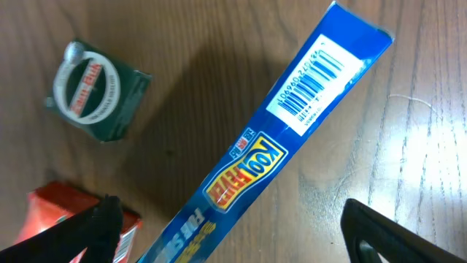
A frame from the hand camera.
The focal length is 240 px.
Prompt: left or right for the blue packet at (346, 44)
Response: right

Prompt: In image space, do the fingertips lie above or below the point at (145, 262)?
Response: above

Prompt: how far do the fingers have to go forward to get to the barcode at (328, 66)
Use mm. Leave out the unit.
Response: 15

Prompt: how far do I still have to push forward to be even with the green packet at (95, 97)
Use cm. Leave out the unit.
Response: 10.3

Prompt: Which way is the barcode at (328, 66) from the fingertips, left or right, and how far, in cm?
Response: 3.5 to the right

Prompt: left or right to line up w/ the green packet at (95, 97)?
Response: left

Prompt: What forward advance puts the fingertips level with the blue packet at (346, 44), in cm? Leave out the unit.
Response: 1.8

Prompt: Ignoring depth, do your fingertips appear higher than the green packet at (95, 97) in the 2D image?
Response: no

